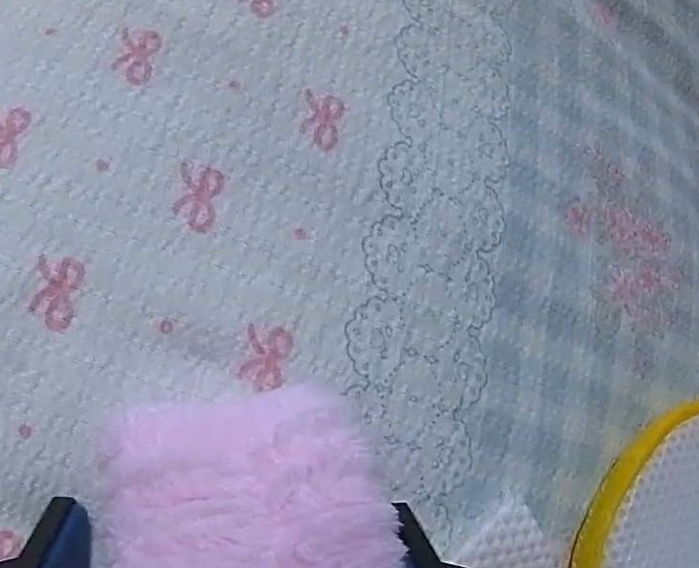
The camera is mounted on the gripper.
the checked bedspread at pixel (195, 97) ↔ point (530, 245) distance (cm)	10
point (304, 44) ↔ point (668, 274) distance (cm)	14
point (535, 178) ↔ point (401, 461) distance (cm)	9
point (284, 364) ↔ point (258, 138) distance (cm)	5
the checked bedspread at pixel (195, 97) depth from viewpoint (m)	0.13
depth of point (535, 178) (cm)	17
